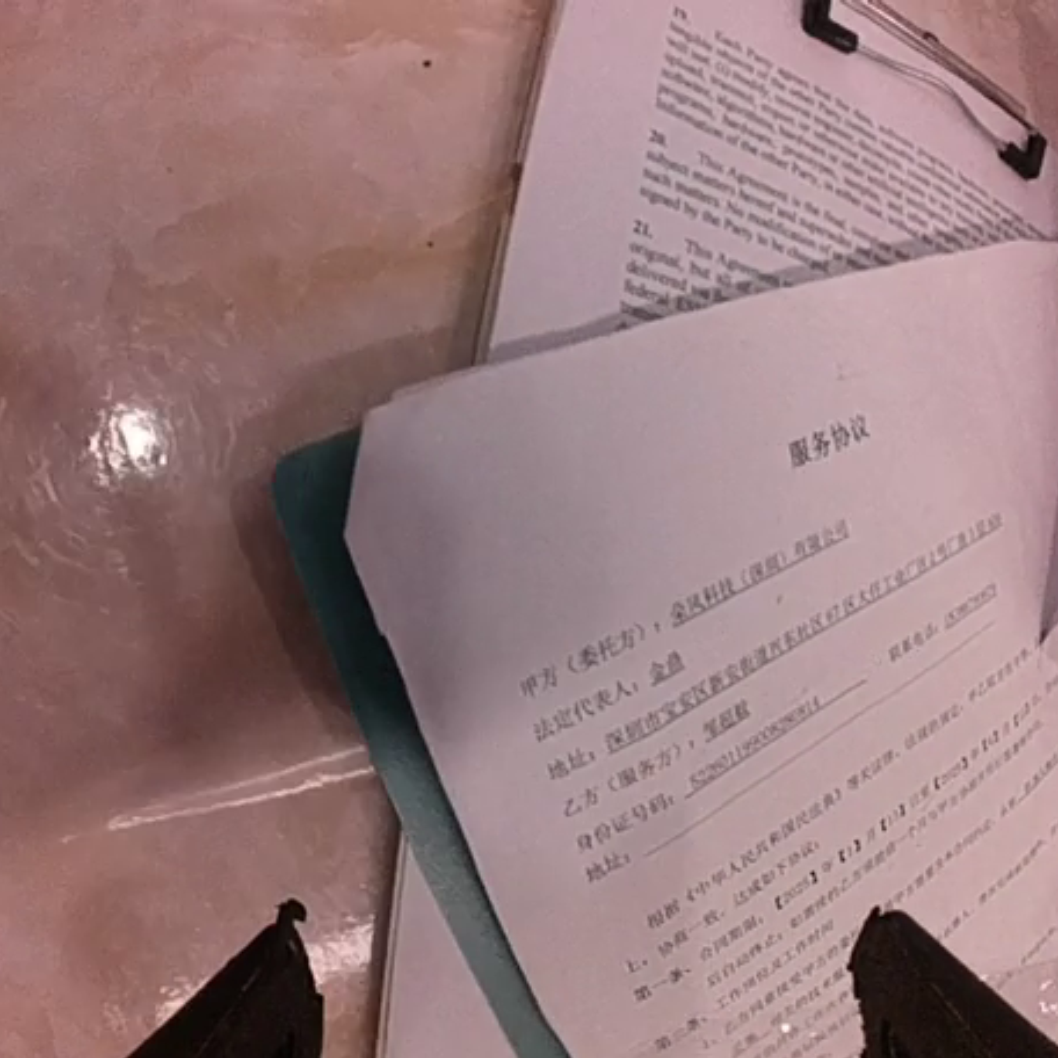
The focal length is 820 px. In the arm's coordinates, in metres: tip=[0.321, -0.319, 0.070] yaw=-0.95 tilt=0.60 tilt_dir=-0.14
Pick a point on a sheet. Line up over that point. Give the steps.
Sheet: at (708, 574)
Where the gripper would land: (458, 830)
Gap right in the image ≈ 0.054 m
Gap up in the image ≈ 0.045 m
Image right, in the arm's axes = (cos(yaw), sin(yaw)) = (cos(-0.95), sin(-0.95)) = (0.582, -0.813)
Image up, in the arm's axes = (-sin(yaw), cos(yaw)) = (0.813, 0.582)
Move = gap right × image right + gap up × image up = 0.054 × (0.582, -0.813) + 0.045 × (0.813, 0.582) = (0.068, -0.018) m
Target = tip + move = (0.321, -0.319) + (0.068, -0.018) = (0.389, -0.337) m
Distance to move = √(0.068² + (-0.018)²) = 0.070 m
Lined up before the move (within 0.02 m)? 0.070 ≥ 0.02, so no
